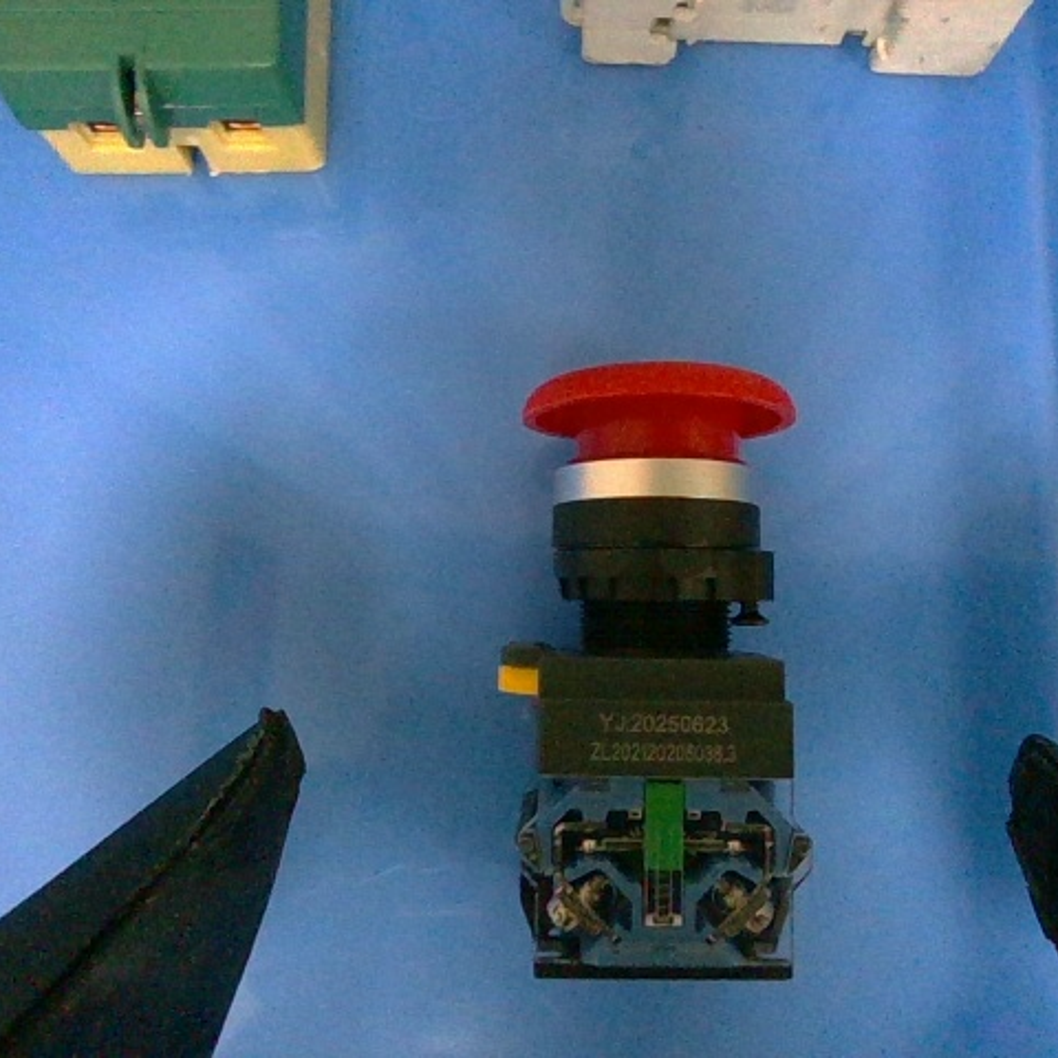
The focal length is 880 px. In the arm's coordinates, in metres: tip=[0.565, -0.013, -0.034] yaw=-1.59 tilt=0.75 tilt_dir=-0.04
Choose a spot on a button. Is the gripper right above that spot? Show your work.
Button: pixel (662, 664)
Spot straight below the gripper: (634, 727)
Offset right in the image: about 0.004 m
Offset up in the image: about 0.007 m
Image right, in the arm's axes = (cos(yaw), sin(yaw)) = (cos(-1.59), sin(-1.59)) = (-0.019, -1.000)
Image up, in the arm's axes = (-sin(yaw), cos(yaw)) = (1.000, -0.019)
Move = offset right * image right + offset up * image up = 0.004 * (-0.019, -1.000) + 0.007 * (1.000, -0.019) = (0.007, -0.004) m
Target = tip + move = (0.565, -0.013) + (0.007, -0.004) = (0.572, -0.017) m
Distance to move = sqrt(0.007^2 + (-0.004)^2) = 0.008 m
Lined up (within 0.02 m)? 0.008 < 0.02, so yes
